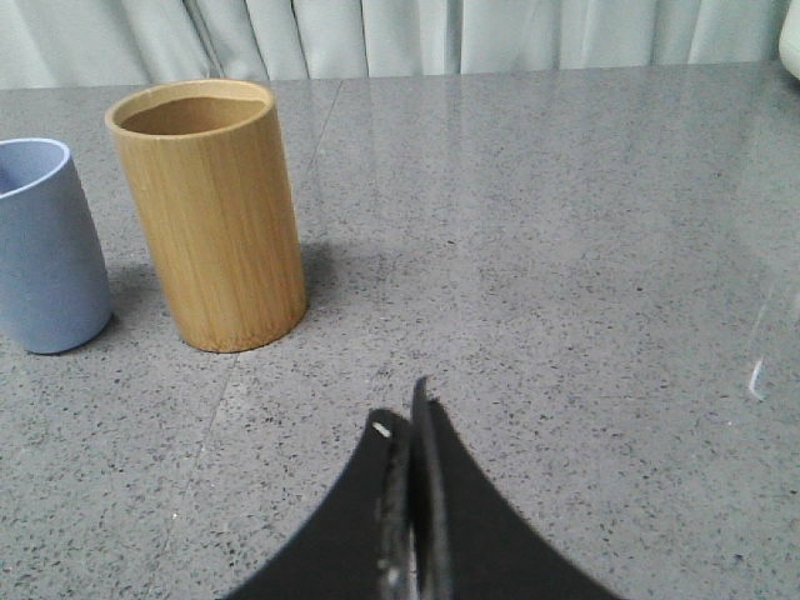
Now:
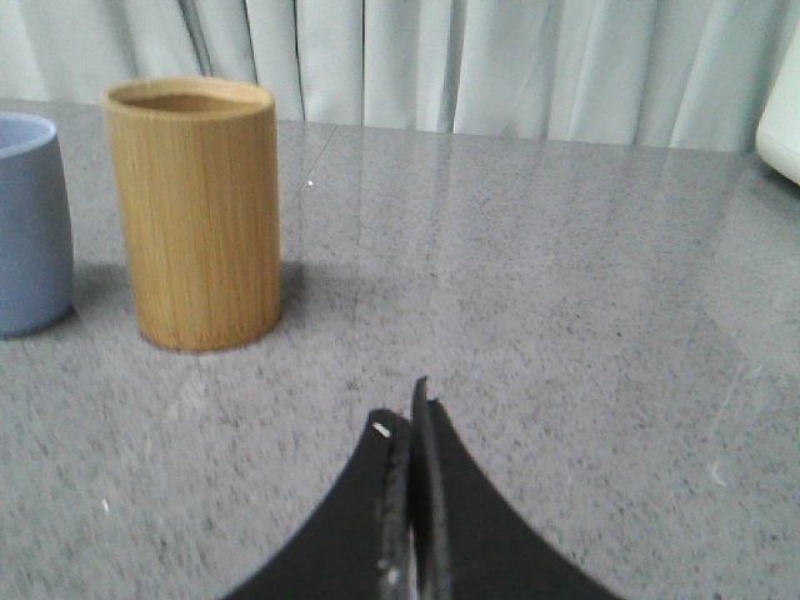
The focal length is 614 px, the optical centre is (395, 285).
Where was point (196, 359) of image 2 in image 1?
[235, 358]
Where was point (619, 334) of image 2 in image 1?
[639, 288]
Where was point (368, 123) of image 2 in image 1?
[373, 73]
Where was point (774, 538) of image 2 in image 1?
[794, 492]
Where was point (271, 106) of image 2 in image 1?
[273, 106]
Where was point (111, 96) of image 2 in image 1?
[116, 117]
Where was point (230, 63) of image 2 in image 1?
[227, 26]
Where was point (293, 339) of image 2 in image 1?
[322, 327]
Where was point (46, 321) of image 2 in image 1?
[92, 333]
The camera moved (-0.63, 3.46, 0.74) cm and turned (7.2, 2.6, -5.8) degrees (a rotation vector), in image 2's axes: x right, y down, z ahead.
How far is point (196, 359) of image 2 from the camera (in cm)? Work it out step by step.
Match in image 1: (235, 358)
Lens distortion: small
With the camera's turn undone = (235, 358) rotated by (-7.2, -2.6, 5.8) degrees = (190, 420)
Disparity in y = 420 - 359 = 61 px
Pixels from centre = 420 - 285 = 135 px
Depth = (focal length × move down - pixels from centre × move ahead) / disparity = (614 × 3.46 - 135 × 0.74) / 61 = (2124.44 - 99.9) / 61 = 2024.54 / 61 = 33.2 cm
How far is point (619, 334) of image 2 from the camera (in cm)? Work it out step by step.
Match in image 1: (639, 288)
Lens distortion: small
With the camera's turn undone = (639, 288) rotated by (-7.2, -2.6, 5.8) degrees = (604, 388)
Disparity in y = 388 - 334 = 54 px
Pixels from centre = 388 - 285 = 103 px
Depth = (focal length × move down - pixels from centre × move ahead) / disparity = (614 × 3.46 - 103 × 0.74) / 54 = (2124.44 - 76.22) / 54 = 2048.22 / 54 = 37.9 cm
